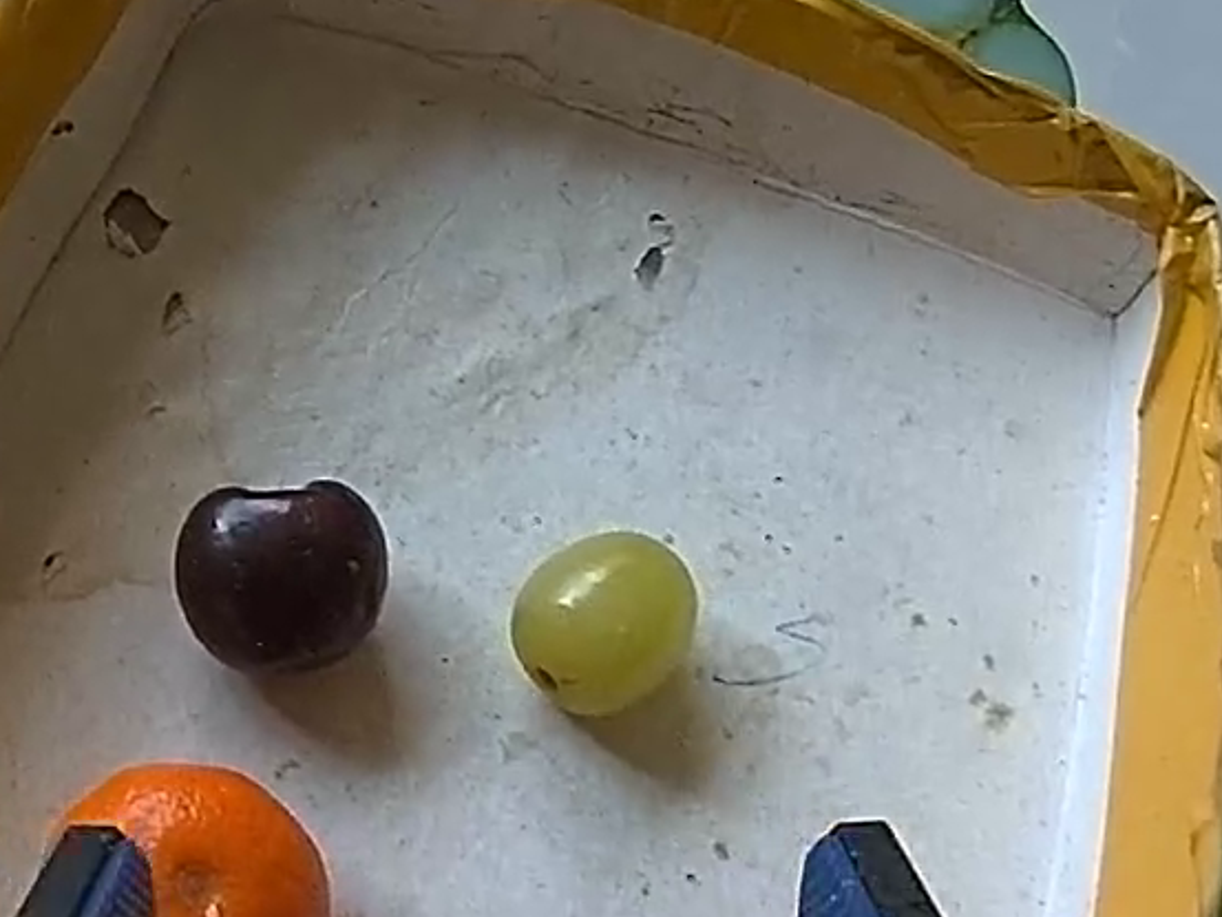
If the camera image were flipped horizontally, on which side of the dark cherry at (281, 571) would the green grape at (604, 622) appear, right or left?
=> left
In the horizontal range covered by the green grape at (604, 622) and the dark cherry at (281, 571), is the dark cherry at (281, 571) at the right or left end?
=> left
